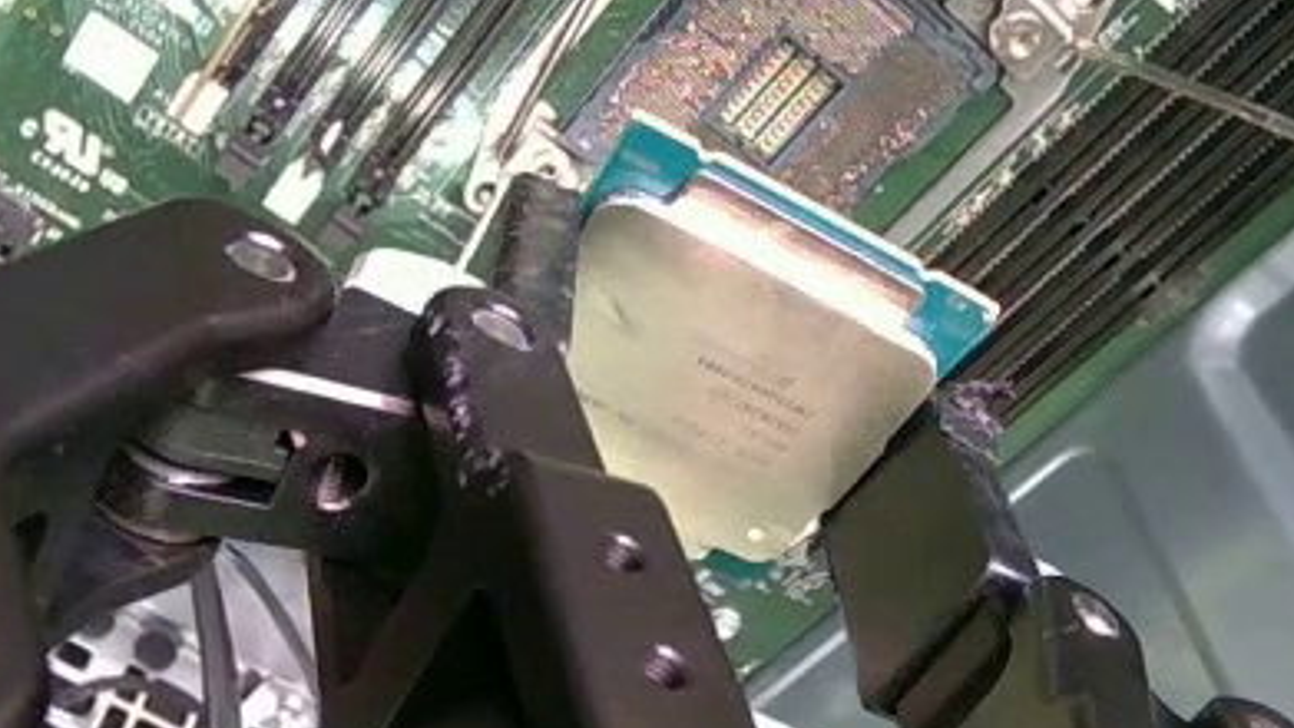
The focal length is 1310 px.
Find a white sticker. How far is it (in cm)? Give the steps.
Location: (110, 57)
Endpoints: (77, 36), (147, 80)
Size in the image = sqrt((147 - 77)^2 + (80 - 36)^2) = 83 px
Real size: about 1.4 cm
Depth = focal length * real size / size in the image = 1310 * 1.4 / 83 = 22.1 cm
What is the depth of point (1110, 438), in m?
0.255
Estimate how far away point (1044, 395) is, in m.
0.261
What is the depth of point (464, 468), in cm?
9.7
